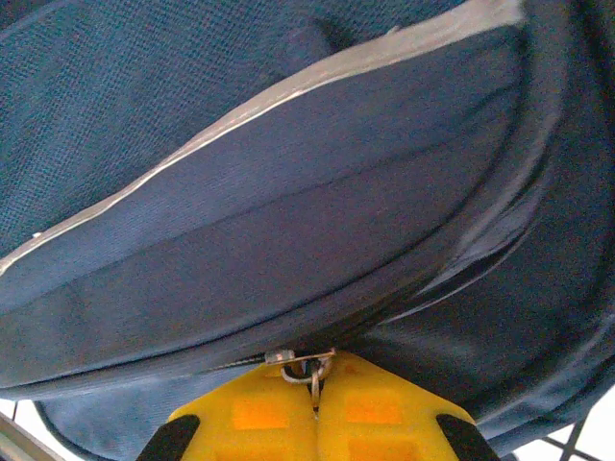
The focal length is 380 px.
Is the separation between the spot at (378, 385) and the camera under 140 millimeters?
(1) Yes
(2) No
(1)
In three-dimensional space, how far apart are the spot at (361, 417) and the spot at (332, 397) in mm?
8 millimeters
How far away from the viewer does the spot at (332, 397) sit?
(1) 15 millimeters
(2) 68 millimeters
(3) 32 millimeters
(2)
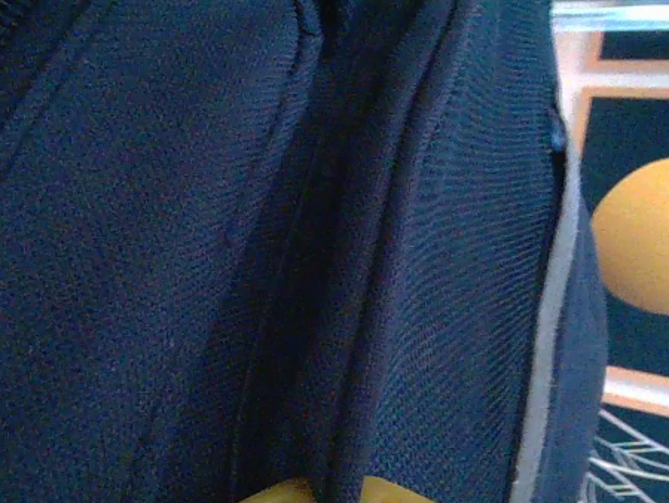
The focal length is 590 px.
Is the separation between the spot at (14, 496) and the camera under 100 millimeters?
(1) No
(2) Yes
(2)
In three-dimensional space, how far apart are the spot at (106, 134) and the spot at (63, 167) in mm?
9 millimeters
How far away from the viewer does the spot at (106, 134) sit?
(1) 47 millimeters
(2) 24 millimeters
(3) 90 millimeters
(3)
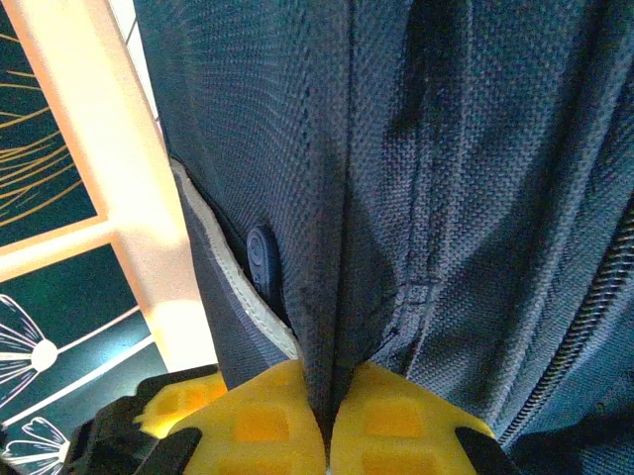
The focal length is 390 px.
Is the separation between the spot at (146, 303) and the camera under 1500 millimeters?
(1) Yes
(2) No
(1)
In three-dimensional space, how far apart are the spot at (359, 165) and the spot at (58, 311)?
(1) 608 millimeters
(2) 424 millimeters
(3) 873 millimeters
(4) 1253 millimeters
(1)
How far away from the viewer does the spot at (359, 165) sit?
(1) 317 millimeters
(2) 146 millimeters
(3) 67 millimeters
(3)
